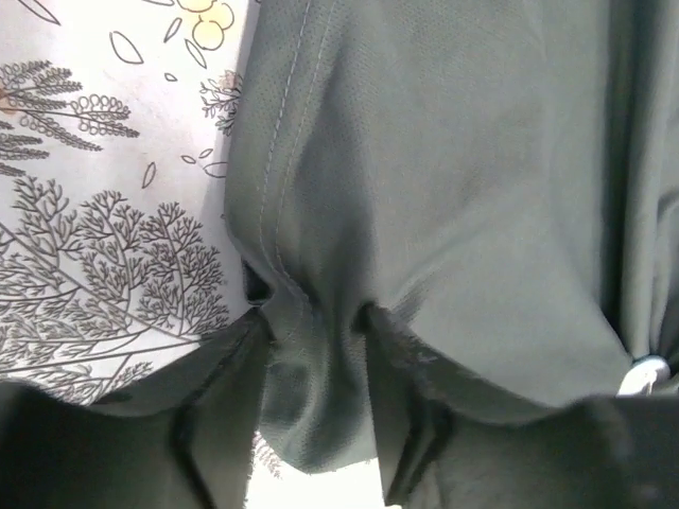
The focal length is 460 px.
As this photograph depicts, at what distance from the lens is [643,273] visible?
0.774 ft

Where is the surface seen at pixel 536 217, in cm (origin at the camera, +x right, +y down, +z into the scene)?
(7.9, -1.5, 18.6)

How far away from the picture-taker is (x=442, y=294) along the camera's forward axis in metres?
0.17

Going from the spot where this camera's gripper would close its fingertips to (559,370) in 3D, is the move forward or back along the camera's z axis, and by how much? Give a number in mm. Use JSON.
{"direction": "forward", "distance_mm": 73}

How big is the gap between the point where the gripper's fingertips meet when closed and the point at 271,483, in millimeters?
77

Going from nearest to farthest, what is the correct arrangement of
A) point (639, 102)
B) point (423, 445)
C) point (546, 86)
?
point (423, 445) < point (546, 86) < point (639, 102)

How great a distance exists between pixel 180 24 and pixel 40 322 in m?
0.09

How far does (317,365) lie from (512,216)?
9.4 centimetres

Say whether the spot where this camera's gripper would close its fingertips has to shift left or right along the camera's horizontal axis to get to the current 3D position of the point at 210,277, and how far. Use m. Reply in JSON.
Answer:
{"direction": "left", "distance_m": 0.032}

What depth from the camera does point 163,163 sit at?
4.88 inches

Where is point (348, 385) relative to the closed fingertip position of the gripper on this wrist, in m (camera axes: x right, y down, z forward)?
(0.011, 0.023, 0.003)

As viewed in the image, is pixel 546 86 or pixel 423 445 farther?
pixel 546 86

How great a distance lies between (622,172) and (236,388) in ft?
0.70

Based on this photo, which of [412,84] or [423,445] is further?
[412,84]

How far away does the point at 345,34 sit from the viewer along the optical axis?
128mm

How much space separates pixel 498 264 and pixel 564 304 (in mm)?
55

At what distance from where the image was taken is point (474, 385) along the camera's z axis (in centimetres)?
8.2

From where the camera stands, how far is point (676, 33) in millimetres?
202

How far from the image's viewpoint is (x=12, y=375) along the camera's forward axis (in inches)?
4.69

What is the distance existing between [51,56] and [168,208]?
0.148 ft

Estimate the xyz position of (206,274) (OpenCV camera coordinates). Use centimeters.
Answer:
(-4.1, 0.6, 13.9)

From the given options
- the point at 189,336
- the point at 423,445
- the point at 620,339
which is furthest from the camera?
the point at 620,339

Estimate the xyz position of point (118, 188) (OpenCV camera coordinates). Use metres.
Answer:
(-0.060, -0.018, 0.120)

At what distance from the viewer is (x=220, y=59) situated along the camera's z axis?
0.12 m

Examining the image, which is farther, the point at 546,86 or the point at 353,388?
the point at 546,86

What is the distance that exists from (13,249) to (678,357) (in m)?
0.32

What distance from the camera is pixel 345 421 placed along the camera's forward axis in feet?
0.50
